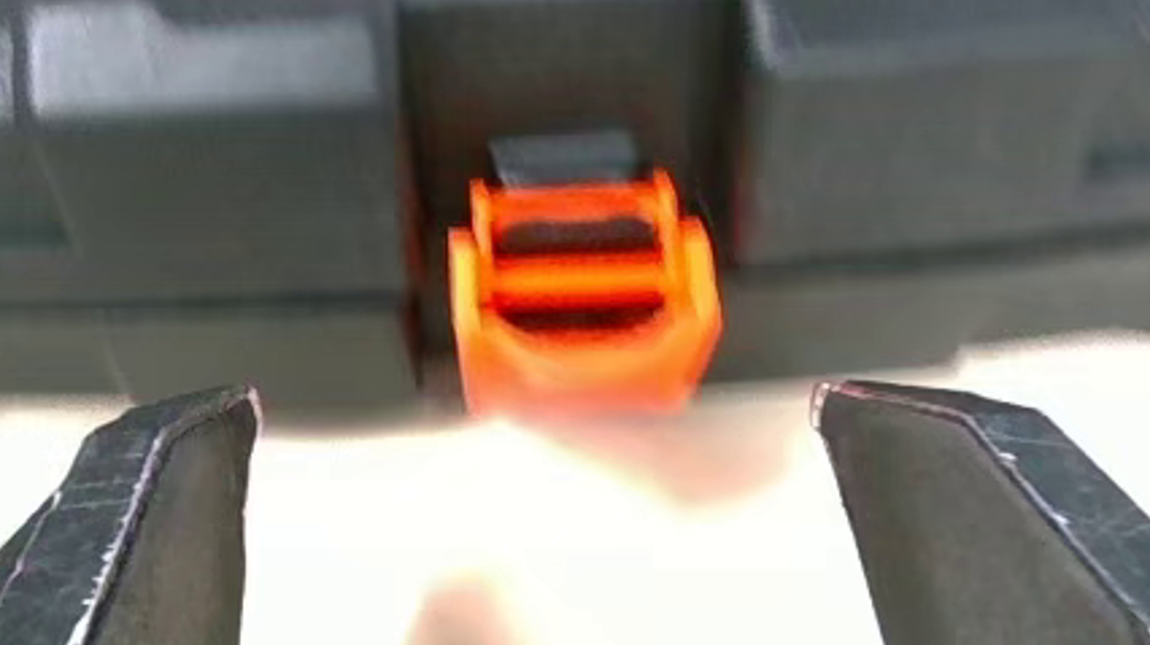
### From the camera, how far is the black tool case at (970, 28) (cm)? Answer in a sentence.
The distance from the camera to the black tool case at (970, 28) is 11.6 cm.

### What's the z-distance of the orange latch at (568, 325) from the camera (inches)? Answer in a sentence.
The z-distance from the camera to the orange latch at (568, 325) is 5.0 in.

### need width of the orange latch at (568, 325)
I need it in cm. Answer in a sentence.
Edge to edge, the orange latch at (568, 325) spans 3.0 cm.

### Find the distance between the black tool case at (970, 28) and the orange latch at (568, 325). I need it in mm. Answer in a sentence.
The orange latch at (568, 325) lies at a distance from the black tool case at (970, 28) of about 55 mm.

